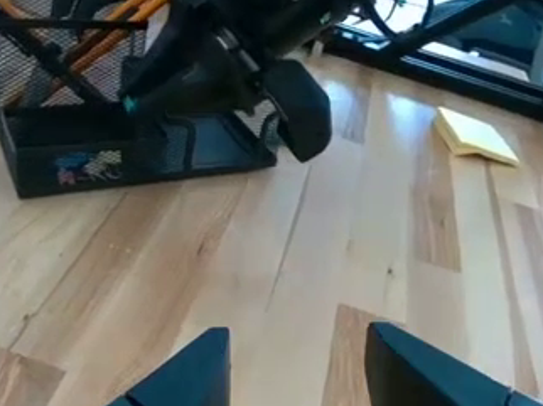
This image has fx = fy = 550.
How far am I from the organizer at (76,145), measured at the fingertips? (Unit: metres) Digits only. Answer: 0.300
